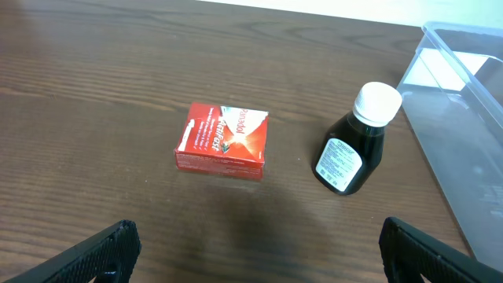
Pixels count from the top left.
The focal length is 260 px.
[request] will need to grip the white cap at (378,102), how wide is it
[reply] About 2.9 cm.
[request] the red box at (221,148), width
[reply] 7.9 cm or so.
